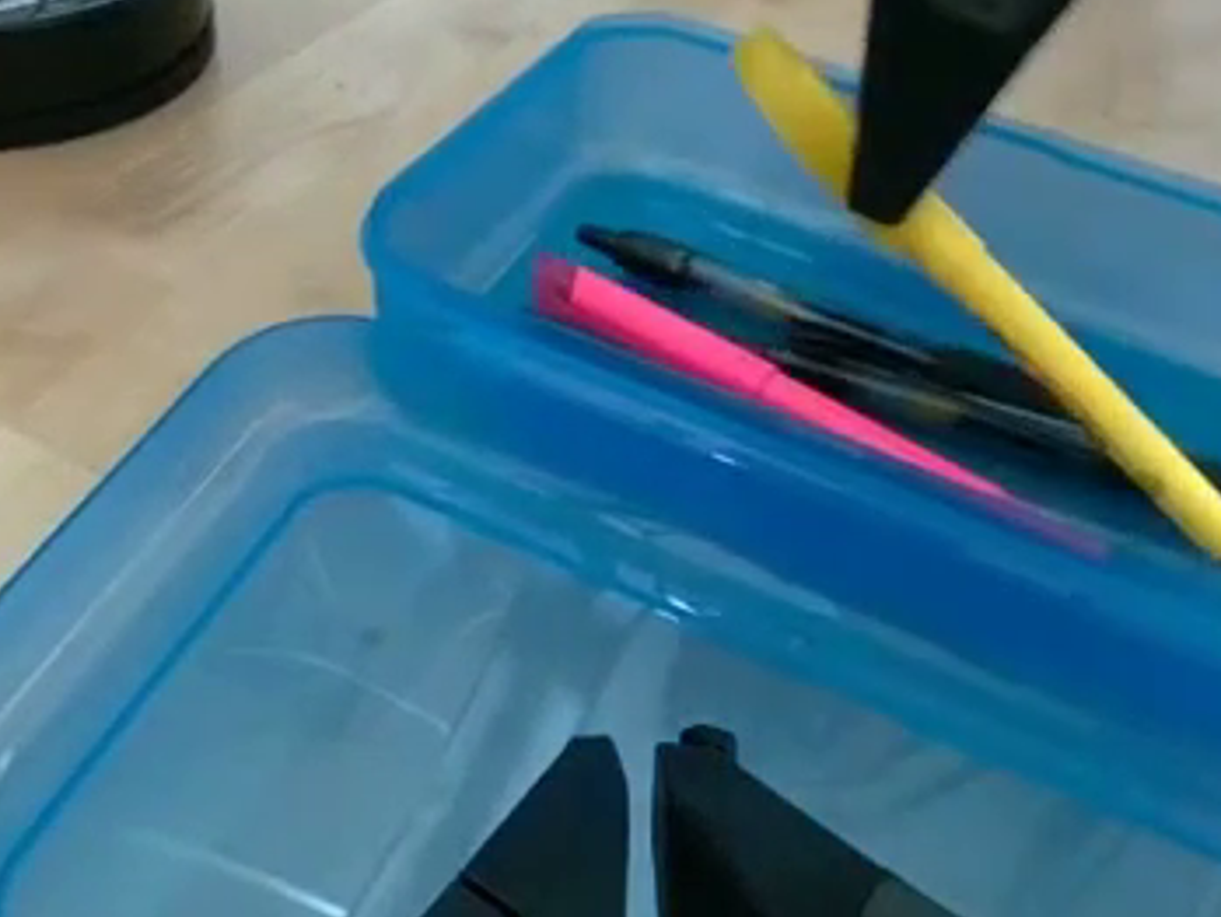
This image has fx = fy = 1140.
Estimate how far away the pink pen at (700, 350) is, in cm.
26.1
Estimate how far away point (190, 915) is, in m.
0.172
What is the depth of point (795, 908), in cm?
7.1
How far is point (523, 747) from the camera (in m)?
0.196
